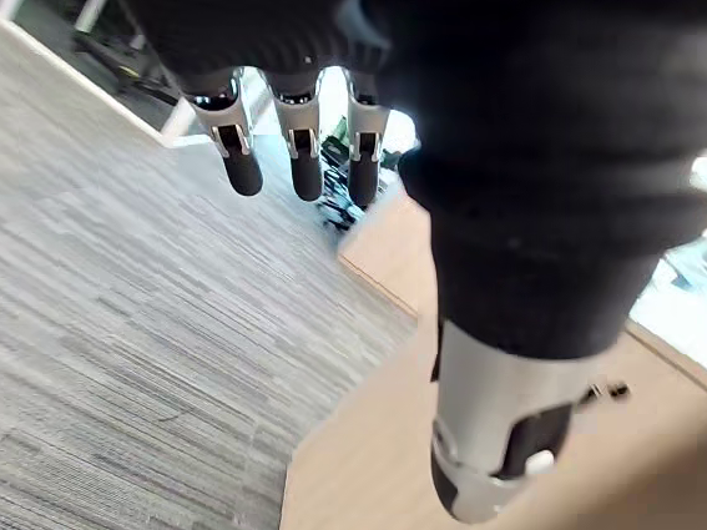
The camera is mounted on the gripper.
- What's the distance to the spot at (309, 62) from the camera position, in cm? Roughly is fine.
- It's about 7 cm away.
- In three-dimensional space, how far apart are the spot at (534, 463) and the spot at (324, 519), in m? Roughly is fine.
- Close to 0.80 m.
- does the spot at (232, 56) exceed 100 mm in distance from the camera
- Nope.
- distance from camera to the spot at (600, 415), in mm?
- Close to 472 mm.
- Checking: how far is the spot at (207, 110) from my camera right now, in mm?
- 130 mm, roughly.
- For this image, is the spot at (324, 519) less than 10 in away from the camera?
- Nope.
